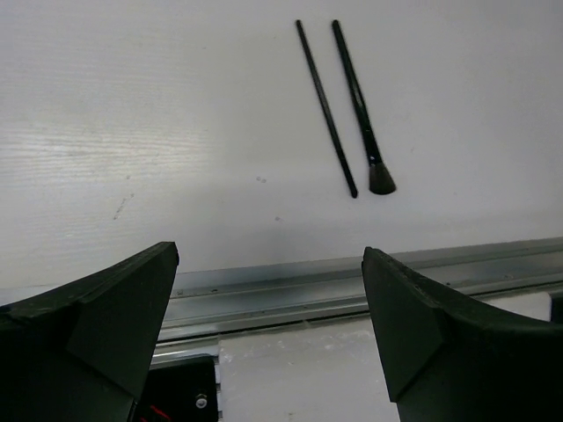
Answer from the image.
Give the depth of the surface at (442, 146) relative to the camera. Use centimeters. 37.0 centimetres
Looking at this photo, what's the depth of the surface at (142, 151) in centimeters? 29.8 centimetres
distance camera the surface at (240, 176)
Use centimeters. 32.1 centimetres
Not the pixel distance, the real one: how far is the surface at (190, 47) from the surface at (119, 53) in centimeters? 5.9 centimetres
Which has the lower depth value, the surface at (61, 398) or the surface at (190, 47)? the surface at (61, 398)
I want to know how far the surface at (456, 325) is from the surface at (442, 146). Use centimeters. 34.4 centimetres
